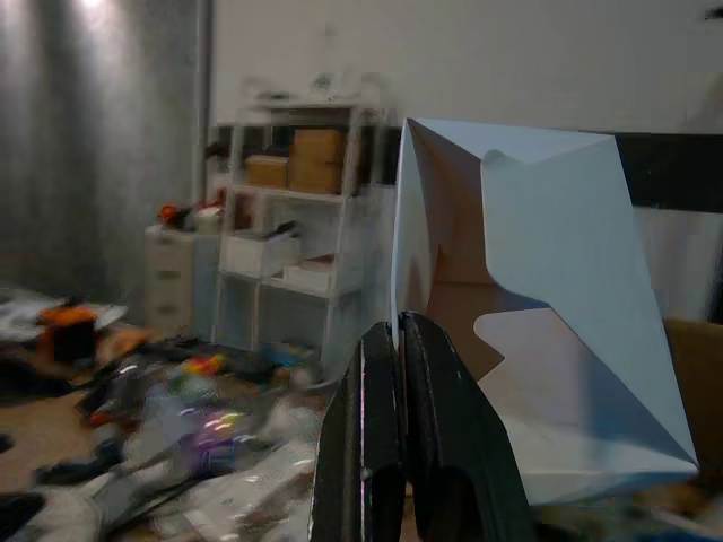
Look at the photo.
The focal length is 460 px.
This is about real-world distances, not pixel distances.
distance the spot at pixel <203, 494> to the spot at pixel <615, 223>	44.0 cm
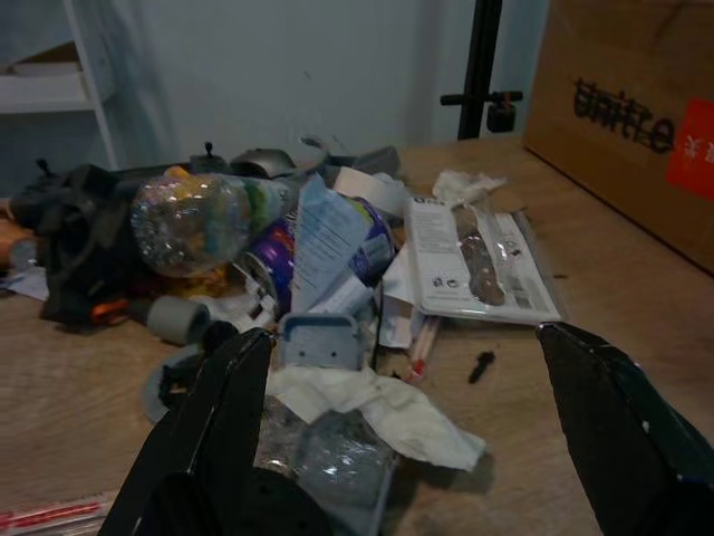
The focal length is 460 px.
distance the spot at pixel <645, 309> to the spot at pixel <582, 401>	29.7 cm
